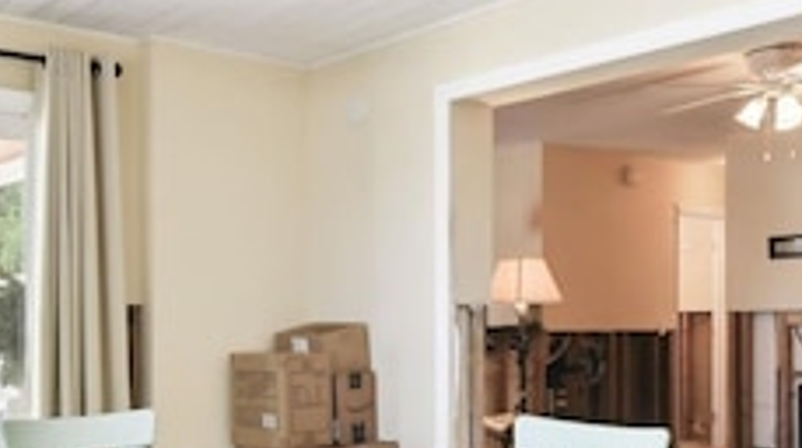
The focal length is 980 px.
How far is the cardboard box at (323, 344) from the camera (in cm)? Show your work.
Opposite edges: (272, 345), (370, 345)
Actual span ≈ 42.1 cm
Span in pixels = 370 − 272 = 98 px
Distance from the camera = focal length × actual span / span in pixels = 980 × 42.1 / 98 = 421.0 cm
